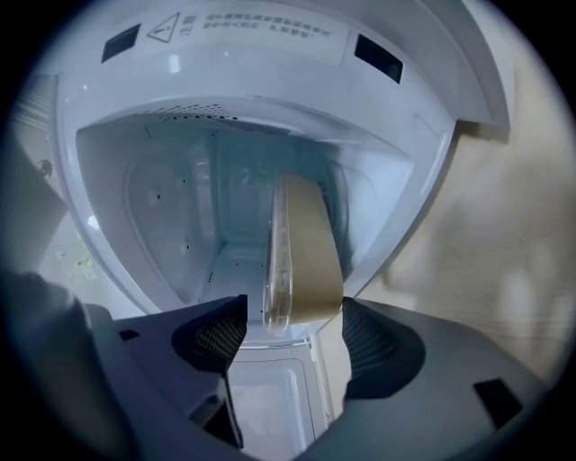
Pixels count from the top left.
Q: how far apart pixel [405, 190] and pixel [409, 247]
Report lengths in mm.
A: roughly 58 mm
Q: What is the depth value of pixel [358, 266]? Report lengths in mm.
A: roughly 121 mm
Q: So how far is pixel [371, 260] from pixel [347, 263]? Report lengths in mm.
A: roughly 25 mm
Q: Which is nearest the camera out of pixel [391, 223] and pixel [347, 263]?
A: pixel [391, 223]
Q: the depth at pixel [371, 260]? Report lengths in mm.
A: roughly 115 mm
